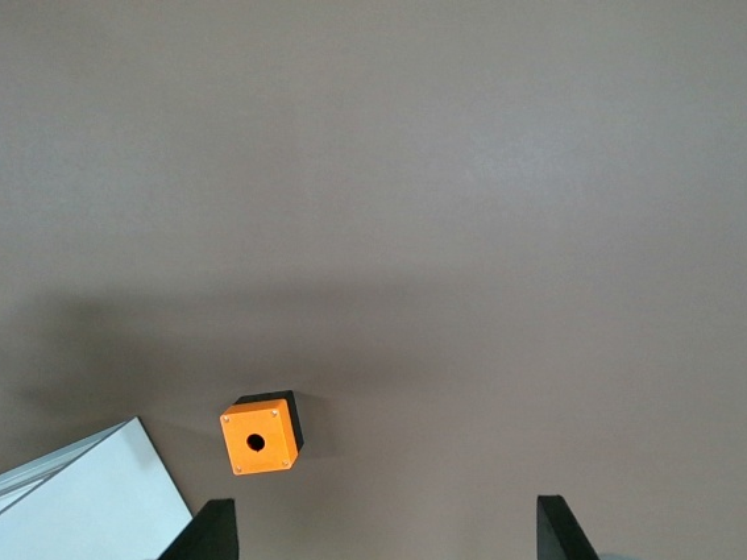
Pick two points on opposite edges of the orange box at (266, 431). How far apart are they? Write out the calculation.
Physical size ≈ 8.8 cm
Endpoints: (225, 441), (299, 425)
Apparent size = sqrt((299 - 225)^2 + (441 - 425)^2) = 76 px
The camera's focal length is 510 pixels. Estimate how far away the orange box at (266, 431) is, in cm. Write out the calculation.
Depth = focal length * physical size / apparent size = 510 * 8.8 / 76 = 59.1 cm
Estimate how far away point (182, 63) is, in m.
0.573
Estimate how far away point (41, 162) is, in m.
0.602
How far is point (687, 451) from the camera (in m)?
0.653
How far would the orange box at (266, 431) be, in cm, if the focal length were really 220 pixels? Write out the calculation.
Depth = focal length * physical size / apparent size = 220 * 8.8 / 76 = 25.5 cm
